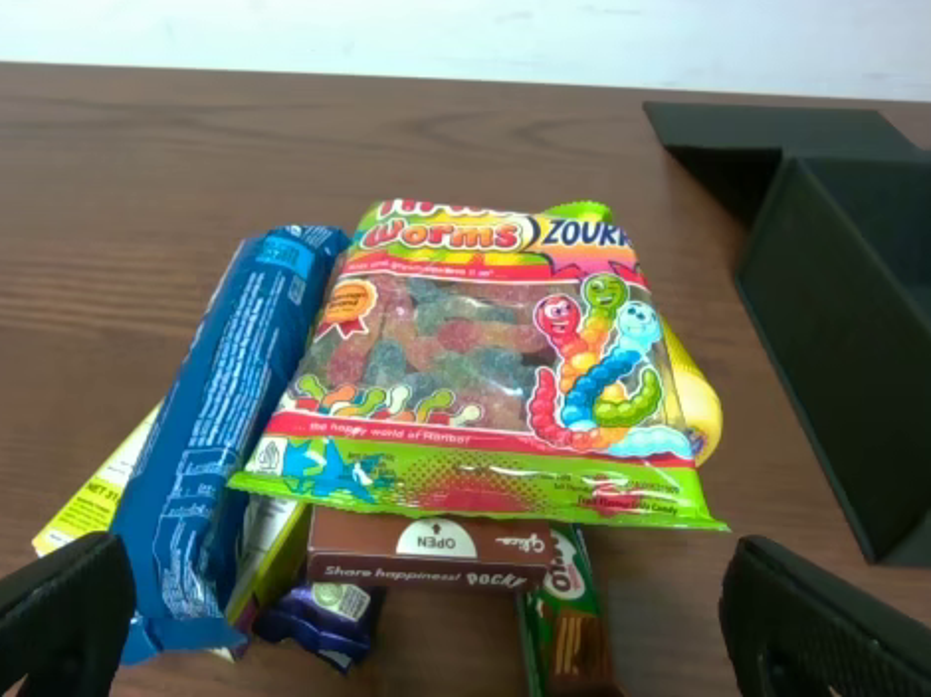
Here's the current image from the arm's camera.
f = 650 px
**Would cropping away the left half of this picture keep the blue packet seen at (x=177, y=517) in view?**
No.

**If the blue packet seen at (x=177, y=517) gets towed away from the middle of the image, which side goes first, right or left?**
Left.

